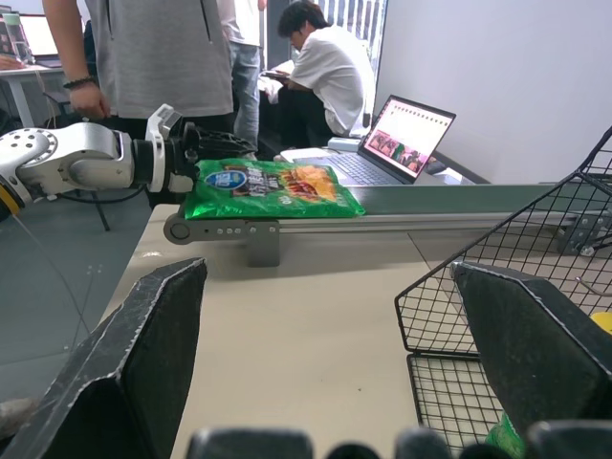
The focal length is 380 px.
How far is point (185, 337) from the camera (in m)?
0.08
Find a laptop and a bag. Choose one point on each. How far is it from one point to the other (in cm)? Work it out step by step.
Laptop: at (392, 157), depth: about 114.1 cm
Bag: at (234, 188), depth: about 50.0 cm
Difference in the image plane: about 40.2 cm
Depth difference = 114.1 - 50.0 = 64.1 cm
Straight-line distance = sqrt(difference in the image plane^2 + depth difference^2) = sqrt(40.2^2 + 64.1^2) = 75.7 cm
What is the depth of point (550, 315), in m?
0.07
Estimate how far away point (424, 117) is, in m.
1.05
